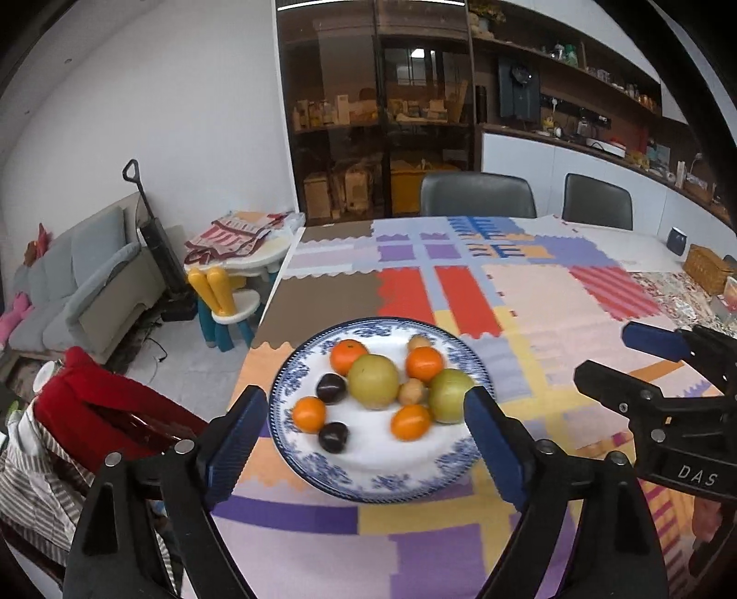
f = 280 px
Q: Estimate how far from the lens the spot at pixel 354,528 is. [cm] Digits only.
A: 17.2
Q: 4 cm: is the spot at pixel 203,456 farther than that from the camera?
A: Yes.
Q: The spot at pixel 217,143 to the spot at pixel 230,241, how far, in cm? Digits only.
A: 65.4
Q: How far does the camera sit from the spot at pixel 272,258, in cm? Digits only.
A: 114.2
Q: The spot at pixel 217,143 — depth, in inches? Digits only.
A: 49.3
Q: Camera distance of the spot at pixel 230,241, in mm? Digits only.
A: 1249
